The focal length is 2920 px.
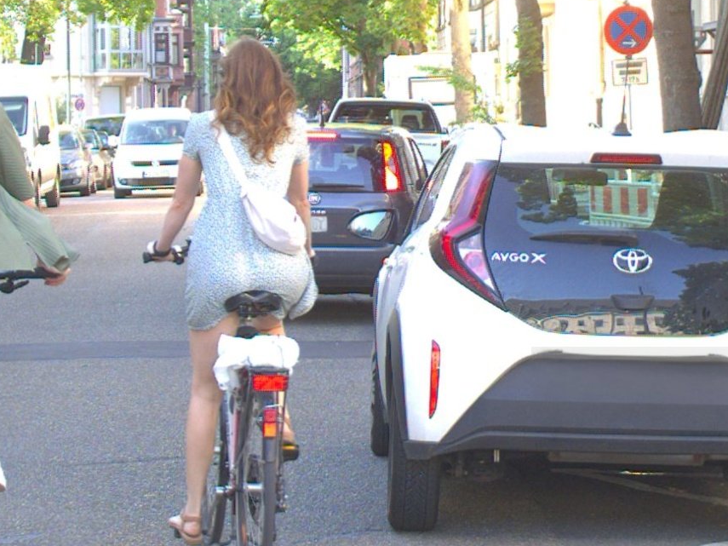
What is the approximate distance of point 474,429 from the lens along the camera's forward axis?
10.5 metres

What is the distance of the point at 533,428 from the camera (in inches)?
407

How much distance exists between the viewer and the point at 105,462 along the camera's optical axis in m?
13.5

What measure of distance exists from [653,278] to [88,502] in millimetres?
2866

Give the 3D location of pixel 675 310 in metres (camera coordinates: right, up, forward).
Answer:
(1.12, -0.13, 10.45)

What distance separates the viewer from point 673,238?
34.4ft

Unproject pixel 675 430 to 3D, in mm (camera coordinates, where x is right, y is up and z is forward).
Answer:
(1108, -554, 10384)

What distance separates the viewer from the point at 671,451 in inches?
408

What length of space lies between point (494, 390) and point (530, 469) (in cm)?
58

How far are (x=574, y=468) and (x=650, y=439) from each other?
0.98 ft

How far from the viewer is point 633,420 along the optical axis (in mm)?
10398

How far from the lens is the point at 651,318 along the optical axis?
10395 mm

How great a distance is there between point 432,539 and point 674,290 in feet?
4.20

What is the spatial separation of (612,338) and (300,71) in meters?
1.54

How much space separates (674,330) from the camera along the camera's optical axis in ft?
34.3

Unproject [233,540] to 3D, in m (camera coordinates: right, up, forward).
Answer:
(-0.46, -0.94, 10.36)

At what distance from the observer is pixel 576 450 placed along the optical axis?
10.4m
